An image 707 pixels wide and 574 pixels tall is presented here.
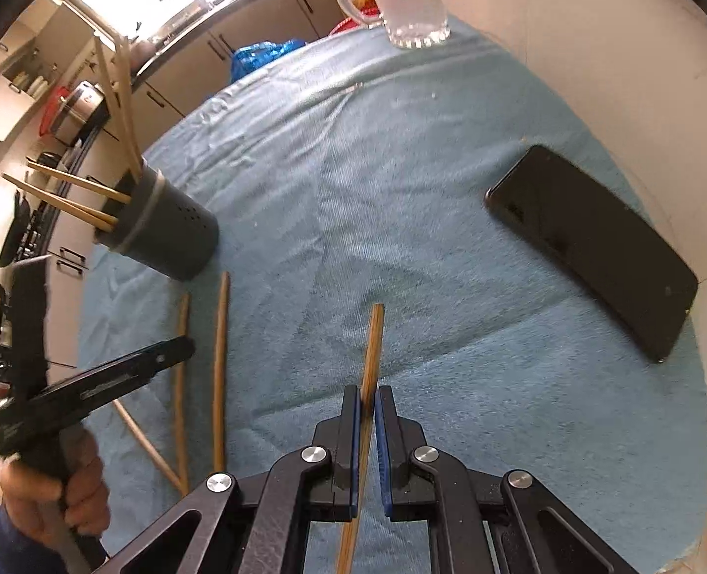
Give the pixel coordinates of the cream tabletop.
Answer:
(591,72)

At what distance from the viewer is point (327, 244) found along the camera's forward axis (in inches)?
8.60

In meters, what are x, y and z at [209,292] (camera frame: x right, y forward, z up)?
(-0.127, 0.248, -0.003)

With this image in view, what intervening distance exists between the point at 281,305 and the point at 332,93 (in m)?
0.24

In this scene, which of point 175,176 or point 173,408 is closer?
point 173,408

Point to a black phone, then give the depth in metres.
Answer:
(591,251), 0.144 metres

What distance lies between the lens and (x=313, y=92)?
30.0 cm

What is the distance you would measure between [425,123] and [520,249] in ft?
0.45

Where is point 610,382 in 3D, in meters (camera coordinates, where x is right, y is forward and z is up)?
(0.148, 0.122, -0.051)

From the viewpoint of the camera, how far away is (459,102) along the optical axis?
0.23m

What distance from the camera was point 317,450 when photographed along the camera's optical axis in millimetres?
77

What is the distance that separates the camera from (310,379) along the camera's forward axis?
0.19 metres

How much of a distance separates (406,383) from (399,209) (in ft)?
0.39

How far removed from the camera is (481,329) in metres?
0.16

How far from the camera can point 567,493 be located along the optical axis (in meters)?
0.11

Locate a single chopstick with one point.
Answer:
(374, 350)

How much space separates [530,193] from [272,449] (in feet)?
0.80

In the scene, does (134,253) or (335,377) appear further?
(134,253)

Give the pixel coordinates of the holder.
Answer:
(171, 236)

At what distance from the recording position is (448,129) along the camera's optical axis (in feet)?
0.72

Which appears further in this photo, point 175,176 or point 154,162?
point 154,162
